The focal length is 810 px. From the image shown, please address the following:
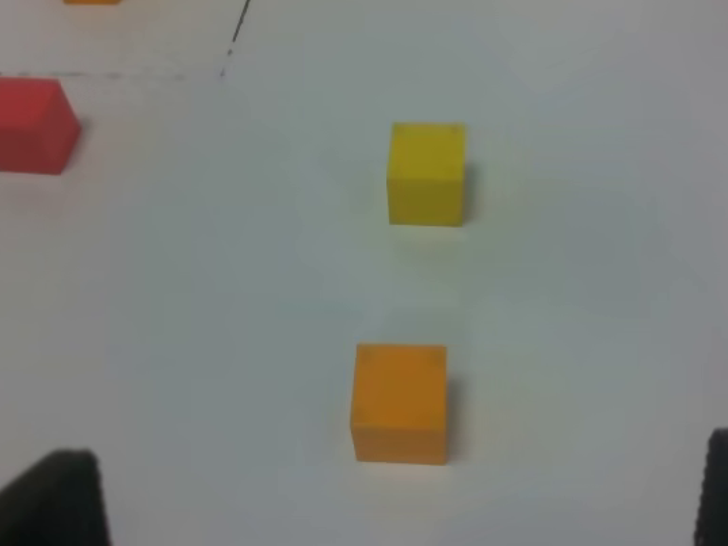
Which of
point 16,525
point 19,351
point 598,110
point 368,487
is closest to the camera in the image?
point 16,525

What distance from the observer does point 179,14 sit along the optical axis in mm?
584

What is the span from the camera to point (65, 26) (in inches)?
23.04

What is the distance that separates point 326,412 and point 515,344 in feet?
0.324

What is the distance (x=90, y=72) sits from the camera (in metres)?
0.553

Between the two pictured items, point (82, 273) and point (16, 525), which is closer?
point (16, 525)

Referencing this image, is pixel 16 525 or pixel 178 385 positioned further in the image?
pixel 178 385

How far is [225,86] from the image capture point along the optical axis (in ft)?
1.753

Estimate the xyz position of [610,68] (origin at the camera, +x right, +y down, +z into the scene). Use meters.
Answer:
(0.155, -0.128, 0.517)

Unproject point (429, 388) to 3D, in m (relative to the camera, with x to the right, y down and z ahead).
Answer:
(0.028, 0.050, 0.353)

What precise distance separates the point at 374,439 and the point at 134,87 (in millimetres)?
311

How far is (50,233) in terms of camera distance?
1.538 ft

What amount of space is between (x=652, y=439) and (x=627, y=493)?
0.029 meters

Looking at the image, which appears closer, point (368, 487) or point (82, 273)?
point (368, 487)

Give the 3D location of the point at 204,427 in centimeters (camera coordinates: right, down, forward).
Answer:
(-7.6, 7.3, 38.7)

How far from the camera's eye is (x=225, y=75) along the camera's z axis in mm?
541

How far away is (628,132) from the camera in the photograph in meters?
0.482

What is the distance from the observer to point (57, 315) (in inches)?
17.06

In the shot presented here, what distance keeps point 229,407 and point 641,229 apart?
0.234 m

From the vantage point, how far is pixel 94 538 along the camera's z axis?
0.115m

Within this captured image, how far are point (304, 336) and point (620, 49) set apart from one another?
284 millimetres

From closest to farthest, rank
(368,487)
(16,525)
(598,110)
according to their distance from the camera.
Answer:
1. (16,525)
2. (368,487)
3. (598,110)

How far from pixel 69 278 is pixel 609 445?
0.292 metres
